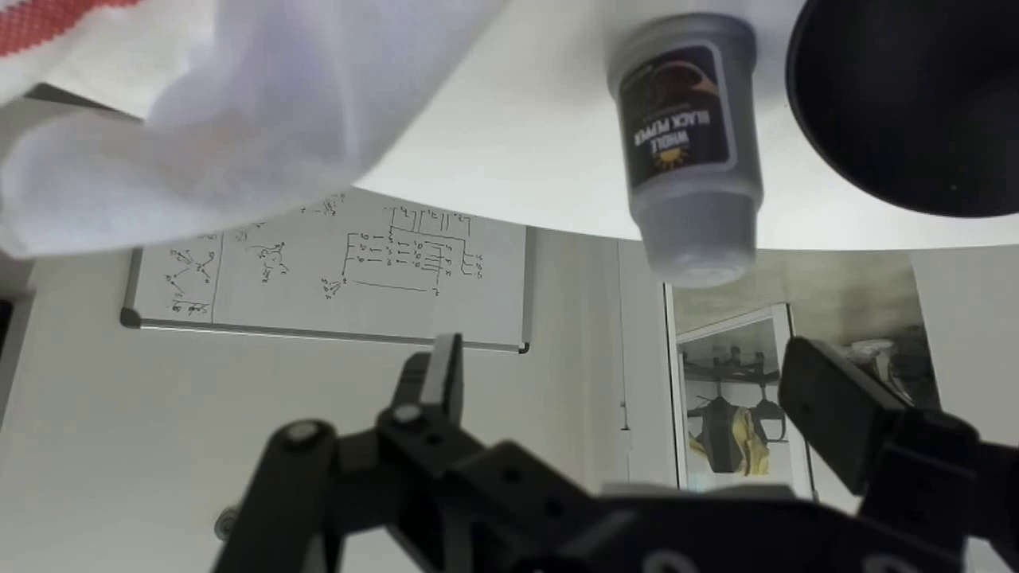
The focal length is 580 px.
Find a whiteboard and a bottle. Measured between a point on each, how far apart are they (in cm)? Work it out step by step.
Whiteboard: at (372, 267), depth: about 140.8 cm
Bottle: at (681, 70), depth: about 16.6 cm
Offset in the image plane: about 37.5 cm
Depth offset = 140.8 - 16.6 = 124.2 cm
Distance = sqrt(offset in the image plane^2 + depth offset^2) = sqrt(37.5^2 + 124.2^2) = 129.7 cm
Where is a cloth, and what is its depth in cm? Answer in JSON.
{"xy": [316, 74], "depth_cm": 9.8}
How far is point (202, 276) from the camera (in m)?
1.291
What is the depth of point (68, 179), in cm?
9.3
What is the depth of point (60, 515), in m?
1.104
